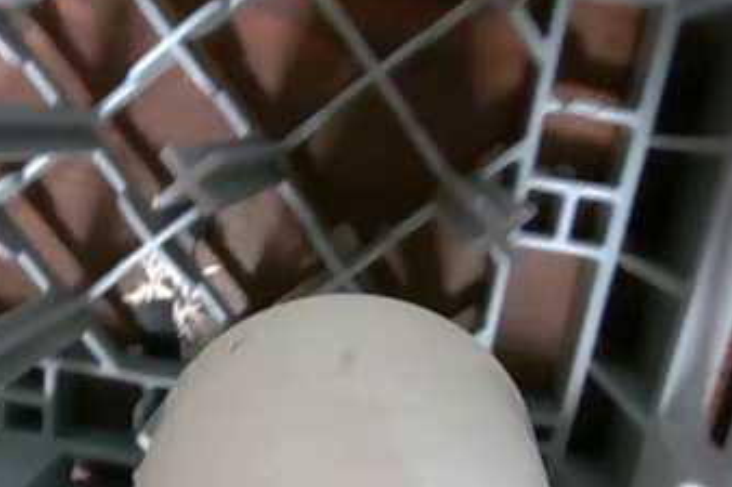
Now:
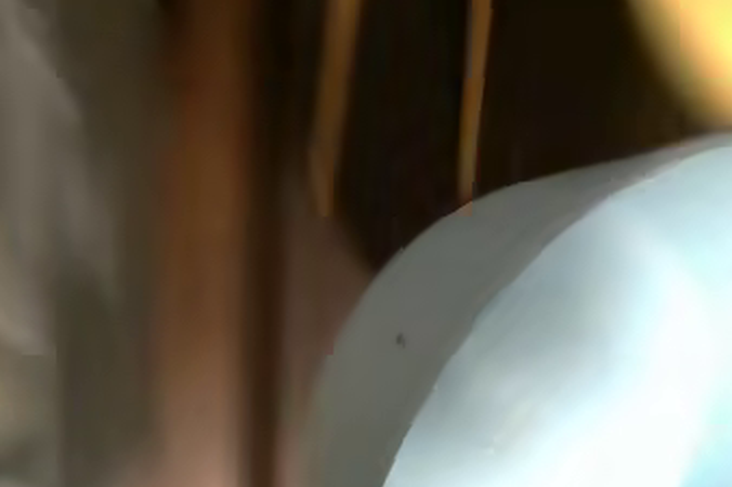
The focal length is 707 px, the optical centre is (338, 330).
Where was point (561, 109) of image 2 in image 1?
out of view
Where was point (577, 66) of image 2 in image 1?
out of view
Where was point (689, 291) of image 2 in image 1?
out of view
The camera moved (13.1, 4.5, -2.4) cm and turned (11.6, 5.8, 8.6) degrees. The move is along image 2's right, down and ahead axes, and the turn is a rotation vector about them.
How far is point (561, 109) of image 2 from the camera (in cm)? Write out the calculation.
Match in image 1: out of view, so can't triangulate
Estimated depth ≈ 24.1 cm
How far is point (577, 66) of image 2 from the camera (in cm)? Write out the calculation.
Match in image 1: out of view, so can't triangulate
Estimated depth ≈ 24.0 cm
